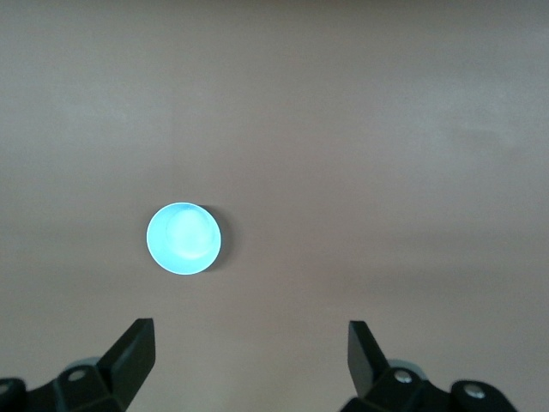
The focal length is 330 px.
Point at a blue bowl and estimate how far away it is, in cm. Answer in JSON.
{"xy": [184, 235], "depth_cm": 57.6}
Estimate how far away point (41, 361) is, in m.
0.607
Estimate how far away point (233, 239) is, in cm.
57.8
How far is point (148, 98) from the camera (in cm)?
54.4
